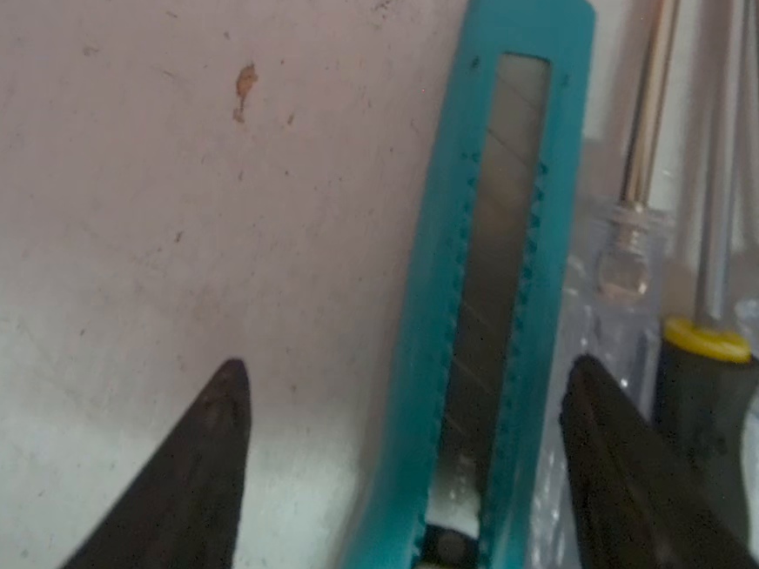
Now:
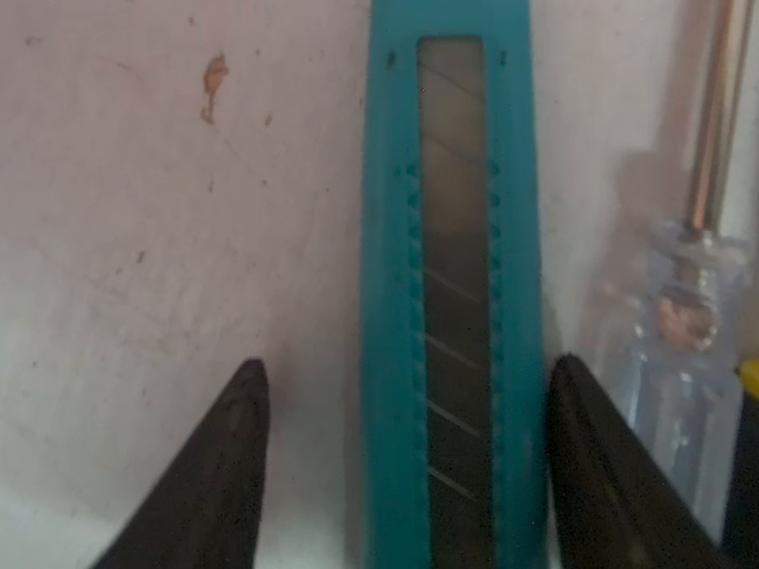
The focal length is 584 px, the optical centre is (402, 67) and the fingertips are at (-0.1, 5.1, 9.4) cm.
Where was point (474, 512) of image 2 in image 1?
[475, 453]
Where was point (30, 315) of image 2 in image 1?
[80, 289]
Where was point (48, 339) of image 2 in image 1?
[95, 310]
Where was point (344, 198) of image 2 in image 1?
[353, 185]
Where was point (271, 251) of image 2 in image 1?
[291, 231]
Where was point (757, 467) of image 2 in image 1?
[668, 401]
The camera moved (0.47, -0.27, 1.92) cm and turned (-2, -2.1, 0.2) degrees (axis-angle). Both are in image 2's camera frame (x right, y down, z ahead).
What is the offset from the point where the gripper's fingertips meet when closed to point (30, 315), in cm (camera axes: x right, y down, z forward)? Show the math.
Match in image 1: (80, 289)
Lens distortion: small
Without the rotation = (80, 289) rotated by (2, 2.1, -0.2) degrees = (112, 263)
Parallax in x = 112 - 30 = 82 px
Pixels from centre = 112 - 402 = -290 px
Depth = (focal length * move right - pixels from centre * move ahead) / parallax = (584 * 0.47 - (-290) * 1.92) / 82 = (274.48 - (-556.8)) / 82 = 831.28 / 82 = 10.1 cm
Right of the camera ≈ -6.4 cm
Down from the camera ≈ 4.0 cm
From the fingertips = (right, down, depth) - fingertips = (-6.4, 4.0, 10.1) - (-0.1, 5.1, 9.4) = (-6.3, -1.1, 0.7) cm
Between the fingers? no
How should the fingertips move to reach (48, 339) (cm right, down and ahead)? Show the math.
Match in image 1: (95, 310)
Lens distortion: small
Without the rotation = (95, 310) rotated by (2, 2.1, -0.2) degrees = (127, 283)
Parallax in x = 127 - 48 = 79 px
Pixels from centre = 127 - 402 = -275 px
Depth = (focal length * move right - pixels from centre * move ahead) / parallax = (584 * 0.47 - (-275) * 1.92) / 79 = (274.48 - (-528)) / 79 = 802.48 / 79 = 10.2 cm
Right of the camera ≈ -6.2 cm
Down from the camera ≈ 4.5 cm
From the fingertips = (right, down, depth) - fingertips = (-6.2, 4.5, 10.2) - (-0.1, 5.1, 9.4) = (-6.1, -0.6, 0.8) cm
Between the fingers? no
